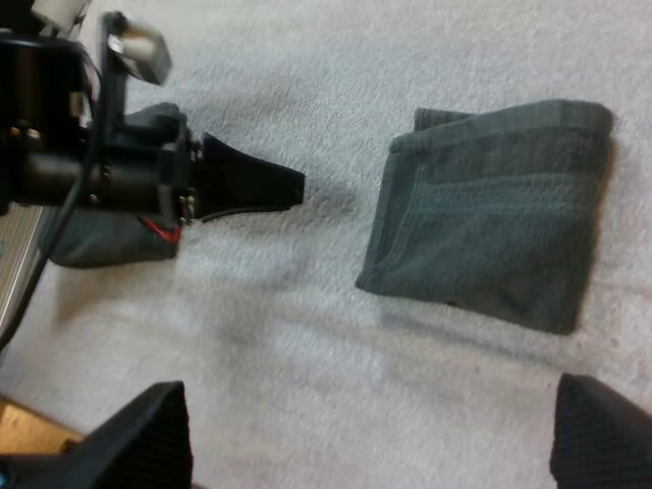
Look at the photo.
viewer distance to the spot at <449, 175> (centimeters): 39.8
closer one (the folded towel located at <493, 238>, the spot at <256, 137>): folded towel located at <493, 238>
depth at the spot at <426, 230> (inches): 16.2
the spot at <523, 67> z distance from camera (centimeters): 44.6
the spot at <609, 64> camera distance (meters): 0.417
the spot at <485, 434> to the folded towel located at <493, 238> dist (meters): 0.116
